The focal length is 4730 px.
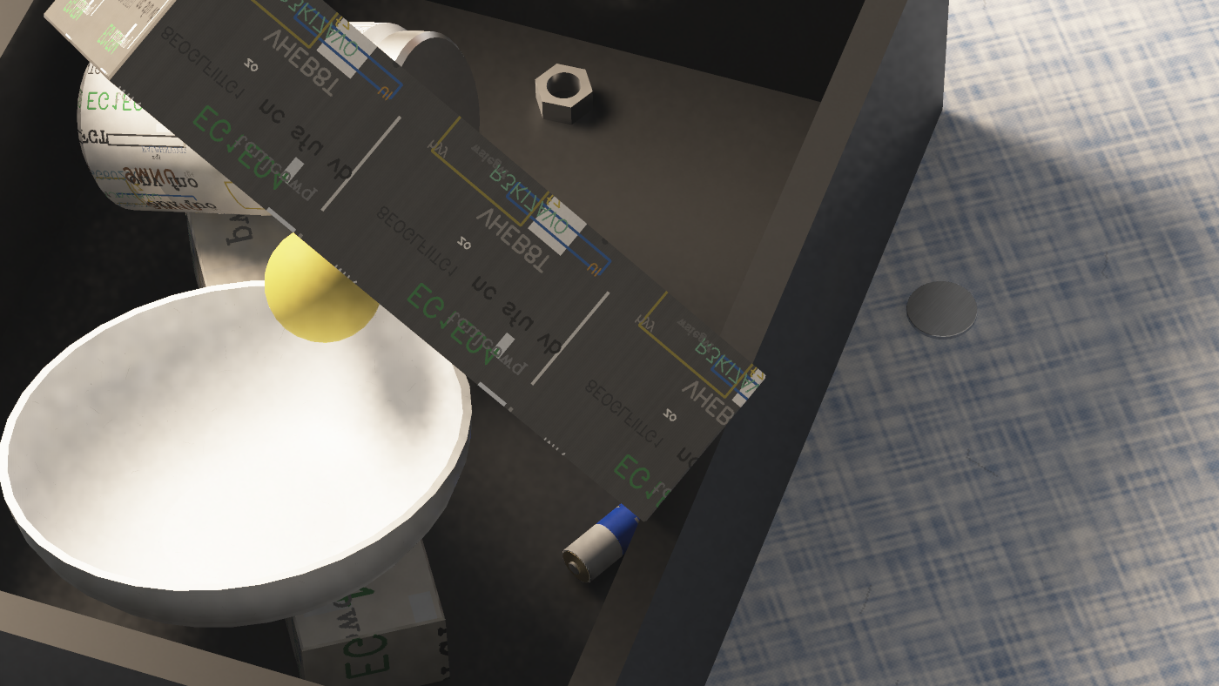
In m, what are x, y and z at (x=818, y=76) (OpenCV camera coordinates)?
(0.077, -0.099, 1.747)

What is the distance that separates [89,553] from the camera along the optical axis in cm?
156.8

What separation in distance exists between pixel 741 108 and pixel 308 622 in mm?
298

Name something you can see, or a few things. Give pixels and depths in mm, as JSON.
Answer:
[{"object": "coin", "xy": [941, 310], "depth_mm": 1698}, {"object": "box", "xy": [430, 226], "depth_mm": 1400}]

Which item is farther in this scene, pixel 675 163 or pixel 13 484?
pixel 675 163

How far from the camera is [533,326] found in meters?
1.413

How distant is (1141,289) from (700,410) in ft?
1.058

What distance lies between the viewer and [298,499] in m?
1.591

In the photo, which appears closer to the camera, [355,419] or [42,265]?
[355,419]

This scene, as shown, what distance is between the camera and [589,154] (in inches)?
68.66

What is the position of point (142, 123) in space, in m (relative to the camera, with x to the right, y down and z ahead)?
(-0.162, -0.076, 1.637)

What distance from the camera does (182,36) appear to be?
137.2cm

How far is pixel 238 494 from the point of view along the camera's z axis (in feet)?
5.238

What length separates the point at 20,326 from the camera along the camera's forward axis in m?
1.699

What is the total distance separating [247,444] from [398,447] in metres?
0.056

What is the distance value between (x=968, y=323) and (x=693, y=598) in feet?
0.665

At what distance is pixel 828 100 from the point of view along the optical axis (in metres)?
1.604
